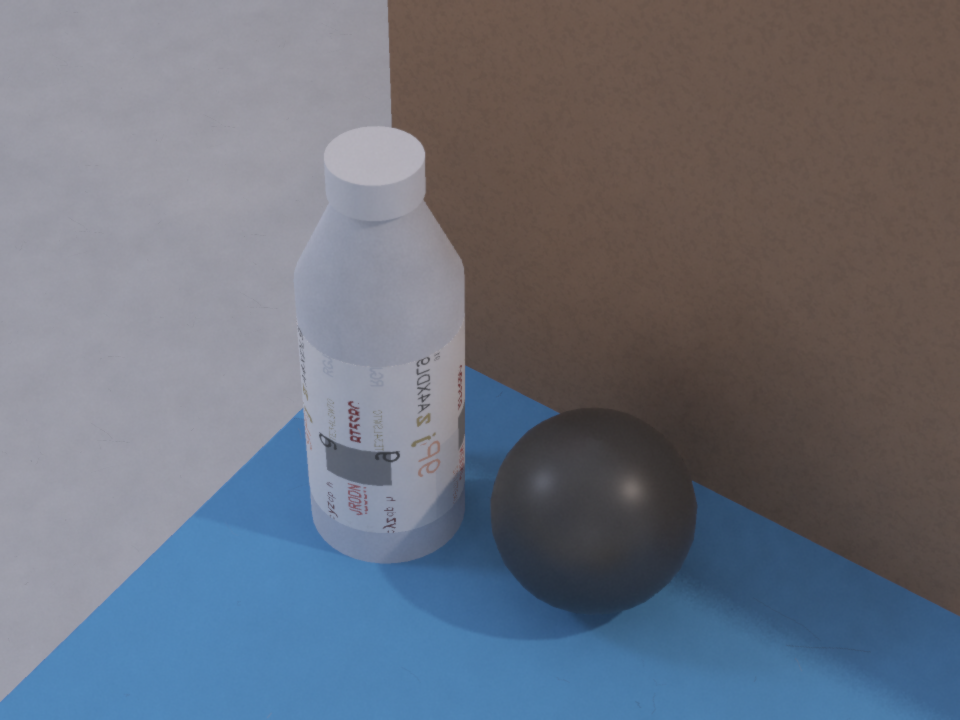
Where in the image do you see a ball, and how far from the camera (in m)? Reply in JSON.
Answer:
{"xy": [593, 511], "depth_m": 0.596}

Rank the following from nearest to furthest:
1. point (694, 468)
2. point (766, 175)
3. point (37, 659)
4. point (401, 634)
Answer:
point (766, 175), point (401, 634), point (694, 468), point (37, 659)

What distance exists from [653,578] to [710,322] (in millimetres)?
88

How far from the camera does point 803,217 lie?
0.59 metres

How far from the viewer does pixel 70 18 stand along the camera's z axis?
7.738 feet

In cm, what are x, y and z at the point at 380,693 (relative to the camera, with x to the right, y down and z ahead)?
(-3.1, 10.6, 61.6)

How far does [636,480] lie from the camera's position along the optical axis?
1.969 ft

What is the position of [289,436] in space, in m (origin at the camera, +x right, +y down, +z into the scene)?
(-0.069, 0.028, 0.703)

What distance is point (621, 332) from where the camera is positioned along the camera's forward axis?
2.188ft

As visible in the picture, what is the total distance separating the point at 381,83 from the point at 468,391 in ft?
5.17

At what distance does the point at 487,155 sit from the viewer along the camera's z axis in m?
0.66

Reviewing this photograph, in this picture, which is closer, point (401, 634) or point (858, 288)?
point (858, 288)

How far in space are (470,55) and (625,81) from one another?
0.203 feet

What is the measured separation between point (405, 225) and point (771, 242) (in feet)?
0.37

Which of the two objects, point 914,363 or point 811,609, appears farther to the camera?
point 811,609

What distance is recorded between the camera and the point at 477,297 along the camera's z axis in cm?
70.5

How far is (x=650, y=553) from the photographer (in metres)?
0.60

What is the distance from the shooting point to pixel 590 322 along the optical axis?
67.4cm
